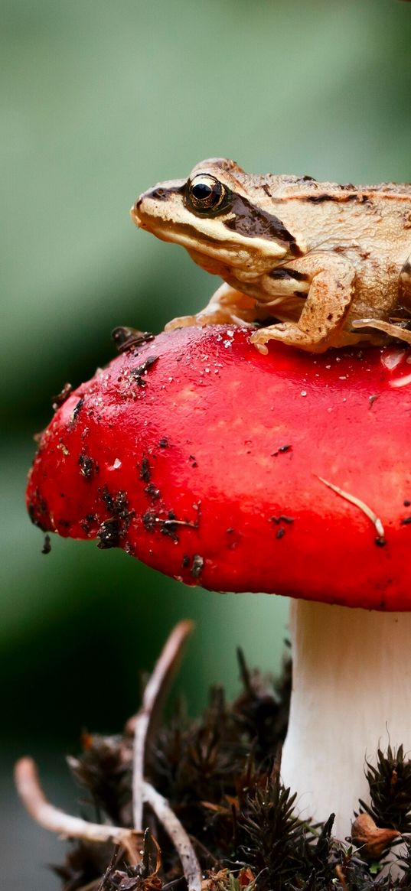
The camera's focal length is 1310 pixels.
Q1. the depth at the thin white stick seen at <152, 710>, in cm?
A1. 17.7

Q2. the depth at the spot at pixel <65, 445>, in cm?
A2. 13.4

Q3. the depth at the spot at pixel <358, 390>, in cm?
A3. 12.3

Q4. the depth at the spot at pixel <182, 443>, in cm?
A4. 12.1

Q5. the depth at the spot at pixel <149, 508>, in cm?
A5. 12.1

